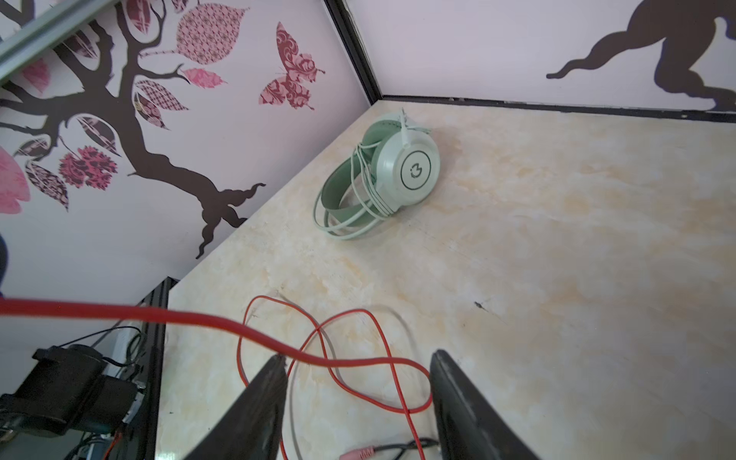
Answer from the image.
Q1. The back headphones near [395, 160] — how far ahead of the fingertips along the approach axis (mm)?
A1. 271 mm.

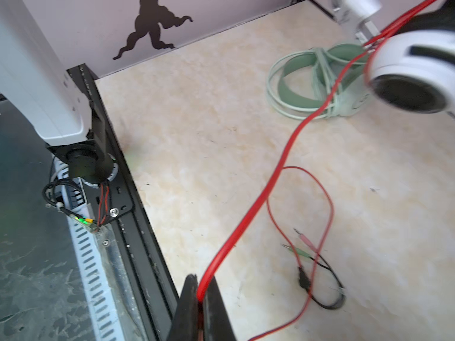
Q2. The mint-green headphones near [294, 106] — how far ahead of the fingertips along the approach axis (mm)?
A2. 383 mm.

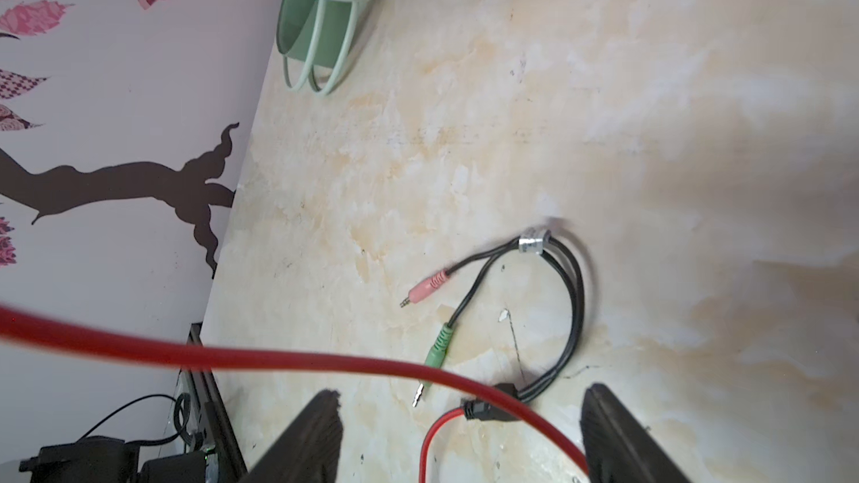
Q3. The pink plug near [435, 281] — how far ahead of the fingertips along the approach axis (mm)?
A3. 116 mm.

